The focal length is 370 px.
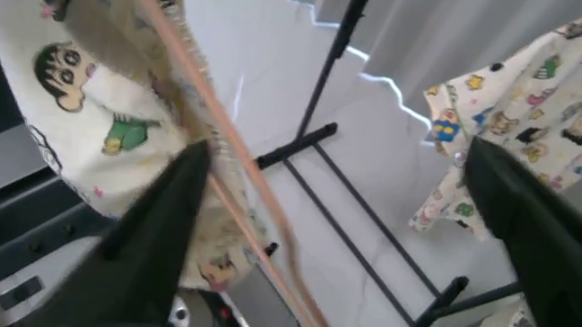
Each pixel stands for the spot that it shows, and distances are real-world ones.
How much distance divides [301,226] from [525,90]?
0.817 metres

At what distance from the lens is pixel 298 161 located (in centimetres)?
134.5

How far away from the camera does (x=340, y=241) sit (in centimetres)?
121.8

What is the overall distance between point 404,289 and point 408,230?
0.686ft

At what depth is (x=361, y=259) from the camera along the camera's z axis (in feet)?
3.939

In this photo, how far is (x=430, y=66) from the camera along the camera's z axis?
144.0 centimetres

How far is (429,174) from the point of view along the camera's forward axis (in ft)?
4.780

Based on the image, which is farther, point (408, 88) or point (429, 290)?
point (408, 88)

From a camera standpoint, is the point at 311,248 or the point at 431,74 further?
the point at 431,74

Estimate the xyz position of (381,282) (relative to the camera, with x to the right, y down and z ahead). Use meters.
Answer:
(0.293, 0.386, 1.170)

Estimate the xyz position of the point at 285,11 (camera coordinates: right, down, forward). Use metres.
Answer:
(-0.025, -0.746, 1.775)

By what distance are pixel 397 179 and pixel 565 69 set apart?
922mm

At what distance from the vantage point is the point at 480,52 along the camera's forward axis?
125.8 centimetres

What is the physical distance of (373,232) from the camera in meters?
1.263

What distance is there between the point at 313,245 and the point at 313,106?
1.478ft

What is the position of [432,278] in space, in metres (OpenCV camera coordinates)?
(0.485, 0.392, 1.222)

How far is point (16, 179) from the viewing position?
1.017 ft

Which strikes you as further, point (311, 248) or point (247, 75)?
point (247, 75)

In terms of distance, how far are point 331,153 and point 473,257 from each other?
0.646 metres

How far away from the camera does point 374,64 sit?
5.395 ft

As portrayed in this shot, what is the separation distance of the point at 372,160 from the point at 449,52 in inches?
19.97
